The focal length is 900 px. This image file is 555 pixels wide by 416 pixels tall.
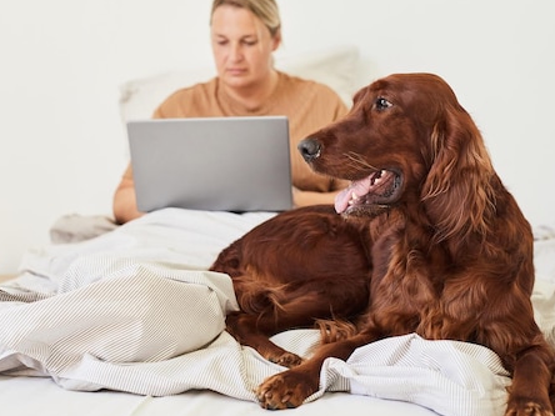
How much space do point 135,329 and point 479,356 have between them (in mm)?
561

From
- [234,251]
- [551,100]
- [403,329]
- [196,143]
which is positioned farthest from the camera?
[551,100]

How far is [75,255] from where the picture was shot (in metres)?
2.19

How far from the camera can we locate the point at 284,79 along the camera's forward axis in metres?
2.95

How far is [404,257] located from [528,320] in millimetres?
232

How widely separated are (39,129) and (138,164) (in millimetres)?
1400

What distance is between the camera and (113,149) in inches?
140

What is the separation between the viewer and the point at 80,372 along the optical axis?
4.64 ft

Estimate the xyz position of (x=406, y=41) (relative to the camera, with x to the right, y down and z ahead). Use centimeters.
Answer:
(48, -61, 334)

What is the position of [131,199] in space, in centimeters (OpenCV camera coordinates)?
(-44, -3, 273)

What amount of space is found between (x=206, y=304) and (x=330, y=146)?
1.19 ft

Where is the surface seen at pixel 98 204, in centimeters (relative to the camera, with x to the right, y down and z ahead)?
(-72, -1, 358)

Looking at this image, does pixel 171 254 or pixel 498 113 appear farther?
pixel 498 113

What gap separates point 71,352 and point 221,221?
2.79ft

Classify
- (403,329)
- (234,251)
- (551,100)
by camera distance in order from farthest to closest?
(551,100)
(234,251)
(403,329)

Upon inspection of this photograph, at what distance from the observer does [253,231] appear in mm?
1893

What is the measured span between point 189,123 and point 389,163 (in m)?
0.83

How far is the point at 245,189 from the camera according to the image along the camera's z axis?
2292 mm

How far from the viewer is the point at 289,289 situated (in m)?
1.78

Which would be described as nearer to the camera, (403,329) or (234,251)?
(403,329)

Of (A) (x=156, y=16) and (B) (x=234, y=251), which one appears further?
(A) (x=156, y=16)

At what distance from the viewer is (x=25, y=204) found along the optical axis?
11.9 feet

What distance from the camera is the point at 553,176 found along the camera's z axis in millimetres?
3263
